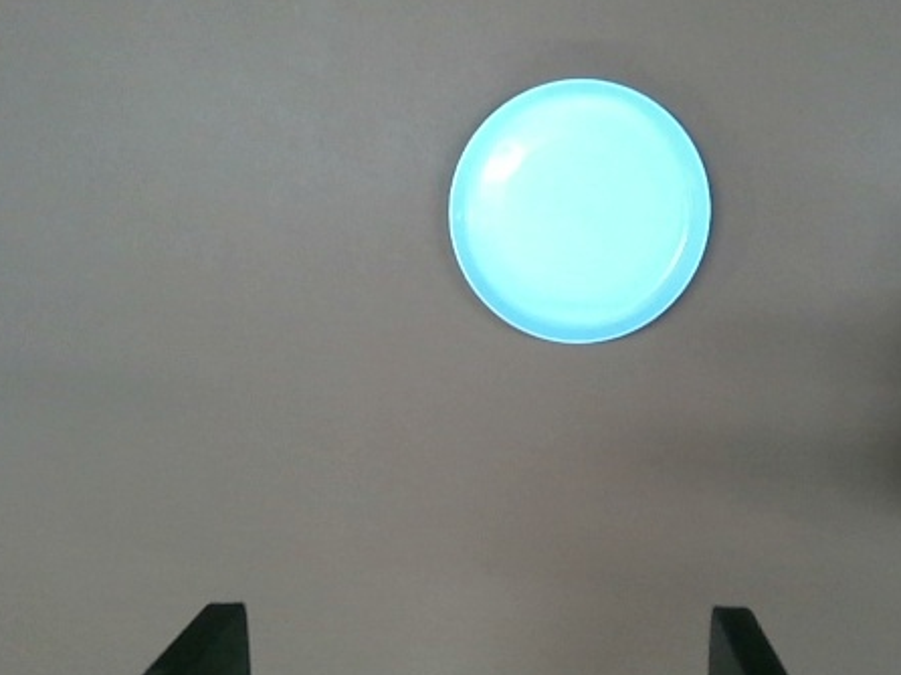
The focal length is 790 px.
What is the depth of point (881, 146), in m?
0.550
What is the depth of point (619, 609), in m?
0.623
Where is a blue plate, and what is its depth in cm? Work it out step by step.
Pixel: (582, 193)
Edges: (579, 79), (579, 342)
Size in pixels = 342 − 79 = 263 px
Physical size ≈ 18.5 cm
Distance from the camera = focal length × physical size ÷ size in pixels = 790 × 18.5 ÷ 263 = 55.6 cm
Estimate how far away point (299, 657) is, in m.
0.652
